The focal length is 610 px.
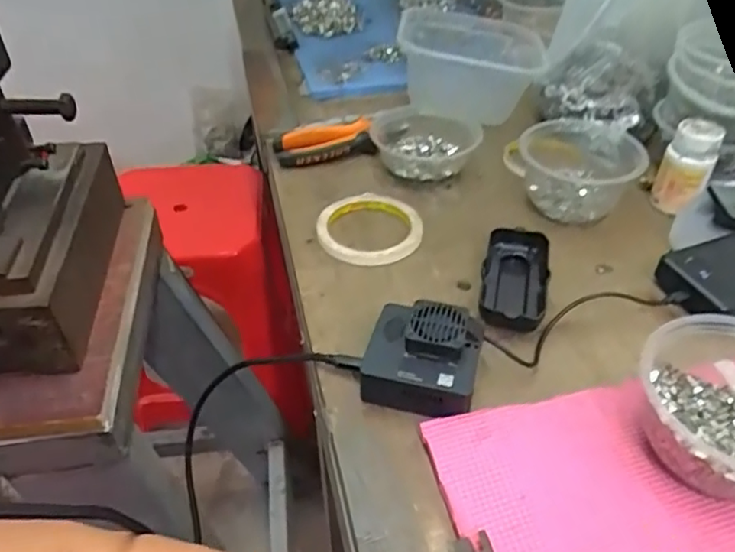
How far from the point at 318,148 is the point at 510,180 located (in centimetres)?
20.2

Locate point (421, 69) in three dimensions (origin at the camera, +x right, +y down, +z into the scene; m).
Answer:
(0.059, -0.226, 0.669)

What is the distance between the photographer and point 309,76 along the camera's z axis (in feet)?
2.765

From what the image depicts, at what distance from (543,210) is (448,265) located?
0.391 ft

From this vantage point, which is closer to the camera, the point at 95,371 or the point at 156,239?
the point at 95,371

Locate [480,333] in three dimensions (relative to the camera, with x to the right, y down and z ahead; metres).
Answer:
(0.080, 0.041, 0.429)

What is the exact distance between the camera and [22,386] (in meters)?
0.483

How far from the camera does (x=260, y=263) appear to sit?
3.287 ft

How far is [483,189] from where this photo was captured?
613 mm

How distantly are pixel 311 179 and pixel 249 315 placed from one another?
1.624 ft

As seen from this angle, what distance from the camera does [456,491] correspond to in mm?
363

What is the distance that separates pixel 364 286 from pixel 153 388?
0.710 meters

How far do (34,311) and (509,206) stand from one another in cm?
41.6

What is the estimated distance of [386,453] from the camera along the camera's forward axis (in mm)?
401

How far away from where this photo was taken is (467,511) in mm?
353

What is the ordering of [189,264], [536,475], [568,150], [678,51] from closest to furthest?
[536,475], [678,51], [568,150], [189,264]

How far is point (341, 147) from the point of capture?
0.649m

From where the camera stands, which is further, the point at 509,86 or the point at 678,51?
the point at 509,86

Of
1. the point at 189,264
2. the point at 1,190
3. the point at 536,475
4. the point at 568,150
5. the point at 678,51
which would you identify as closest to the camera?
the point at 536,475

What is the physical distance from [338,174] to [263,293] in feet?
1.472

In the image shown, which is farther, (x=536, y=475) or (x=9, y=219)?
(x=9, y=219)

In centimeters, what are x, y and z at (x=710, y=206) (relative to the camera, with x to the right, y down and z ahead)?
(32.9, -6.6, 57.8)

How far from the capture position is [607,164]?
66.2 cm
